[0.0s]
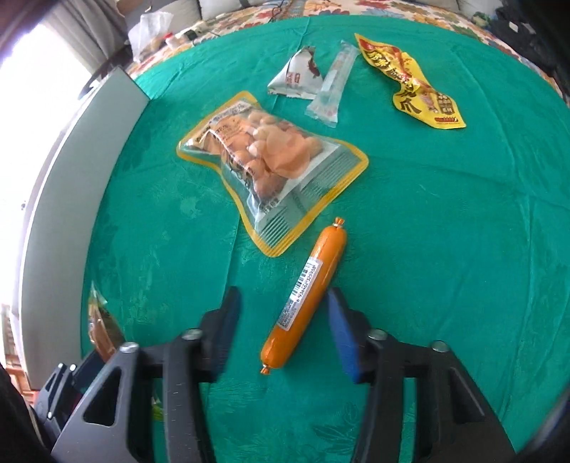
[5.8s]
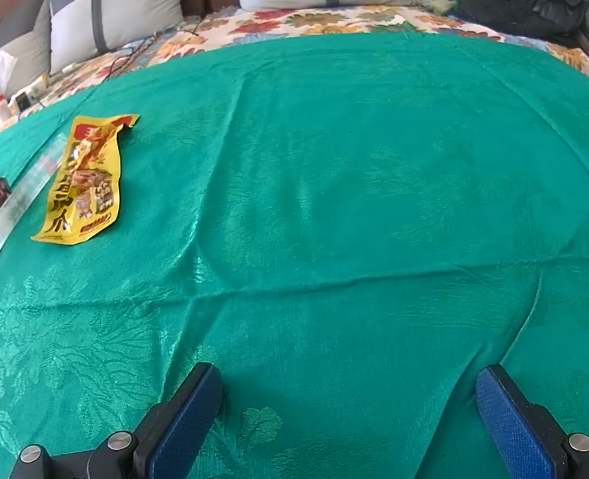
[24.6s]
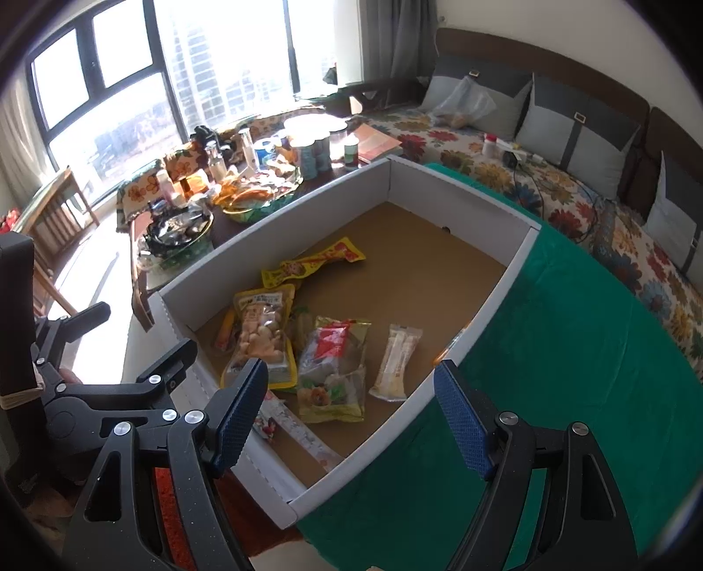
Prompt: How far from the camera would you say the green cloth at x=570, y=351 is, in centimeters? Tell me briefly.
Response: Looks like 30.7 cm.

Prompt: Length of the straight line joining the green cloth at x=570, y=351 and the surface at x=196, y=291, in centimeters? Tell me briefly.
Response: ~56.6 cm

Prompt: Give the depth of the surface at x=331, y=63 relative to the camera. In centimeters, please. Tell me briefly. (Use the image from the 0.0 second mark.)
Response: Roughly 19.1 cm.

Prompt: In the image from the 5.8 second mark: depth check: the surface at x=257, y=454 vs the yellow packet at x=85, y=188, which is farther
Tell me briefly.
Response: The yellow packet at x=85, y=188.

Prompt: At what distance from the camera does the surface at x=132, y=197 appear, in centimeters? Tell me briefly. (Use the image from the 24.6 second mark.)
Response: Depth: 80.6 cm.

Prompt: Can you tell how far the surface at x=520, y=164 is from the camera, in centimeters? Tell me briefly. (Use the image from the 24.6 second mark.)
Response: Approximately 81.1 cm.

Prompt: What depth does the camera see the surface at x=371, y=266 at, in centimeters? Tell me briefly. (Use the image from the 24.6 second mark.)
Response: It's 43.0 cm away.

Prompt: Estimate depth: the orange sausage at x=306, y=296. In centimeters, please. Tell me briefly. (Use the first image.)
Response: About 11.5 cm.

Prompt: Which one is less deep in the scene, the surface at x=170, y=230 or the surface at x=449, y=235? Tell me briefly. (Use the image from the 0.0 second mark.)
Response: That would be the surface at x=449, y=235.

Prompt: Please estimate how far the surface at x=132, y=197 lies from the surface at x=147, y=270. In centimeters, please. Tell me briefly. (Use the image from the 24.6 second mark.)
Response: Around 58.7 cm, point to point.

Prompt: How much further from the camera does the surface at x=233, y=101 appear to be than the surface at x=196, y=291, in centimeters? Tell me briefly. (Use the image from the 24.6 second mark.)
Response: By about 194.3 cm.

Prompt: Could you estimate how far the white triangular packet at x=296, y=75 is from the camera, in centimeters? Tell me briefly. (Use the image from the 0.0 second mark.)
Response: About 16.3 cm from the camera.

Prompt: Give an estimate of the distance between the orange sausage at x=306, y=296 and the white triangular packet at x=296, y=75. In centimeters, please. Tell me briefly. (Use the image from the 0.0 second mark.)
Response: Around 18.7 cm.

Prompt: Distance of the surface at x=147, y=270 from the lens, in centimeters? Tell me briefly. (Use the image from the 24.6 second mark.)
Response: Roughly 53.1 cm from the viewpoint.

